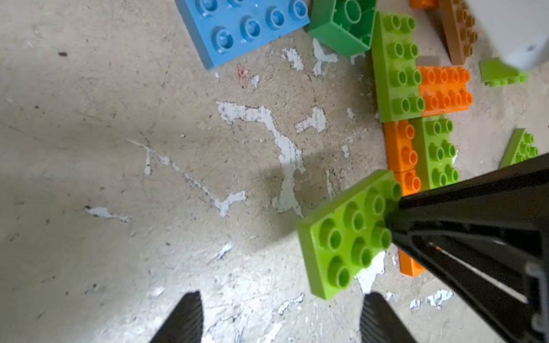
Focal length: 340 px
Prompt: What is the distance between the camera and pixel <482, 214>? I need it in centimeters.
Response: 12.1 centimeters.

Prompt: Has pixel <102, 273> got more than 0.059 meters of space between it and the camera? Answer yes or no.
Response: Yes.

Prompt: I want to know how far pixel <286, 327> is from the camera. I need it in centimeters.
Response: 18.1 centimeters.

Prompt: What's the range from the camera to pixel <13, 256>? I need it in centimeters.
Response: 11.7 centimeters.

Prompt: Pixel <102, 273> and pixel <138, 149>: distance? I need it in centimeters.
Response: 4.4 centimeters.

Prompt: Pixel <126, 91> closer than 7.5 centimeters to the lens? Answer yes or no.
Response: No.

